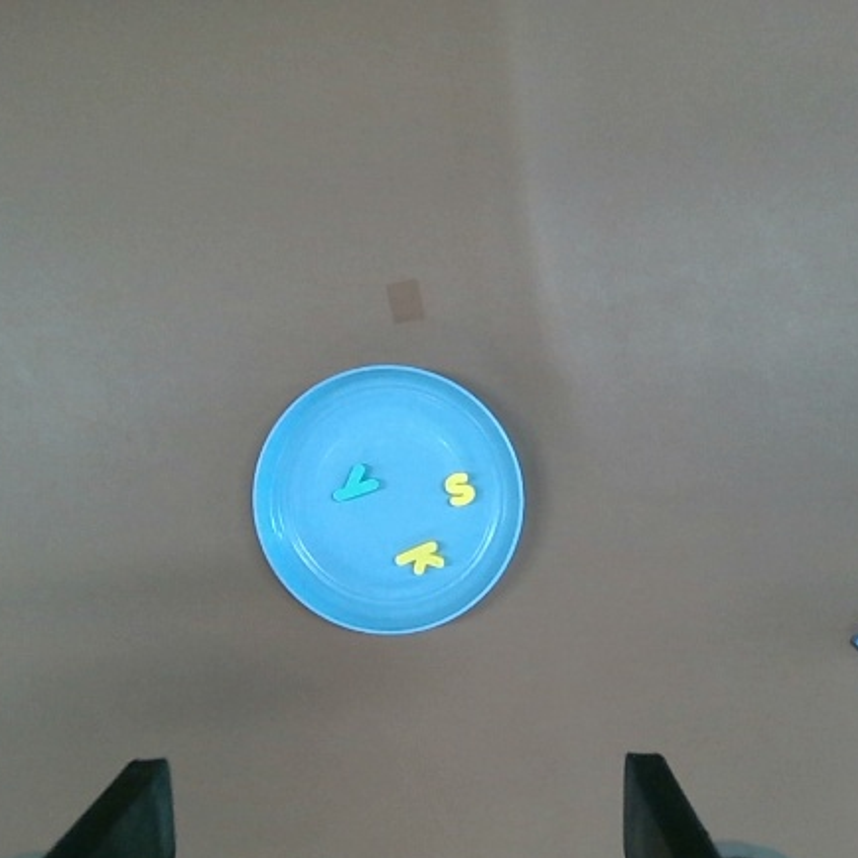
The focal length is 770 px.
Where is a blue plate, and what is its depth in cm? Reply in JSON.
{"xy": [389, 478], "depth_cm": 57.6}
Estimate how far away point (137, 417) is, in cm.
57.9
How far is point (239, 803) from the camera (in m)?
0.606
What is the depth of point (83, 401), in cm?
57.9
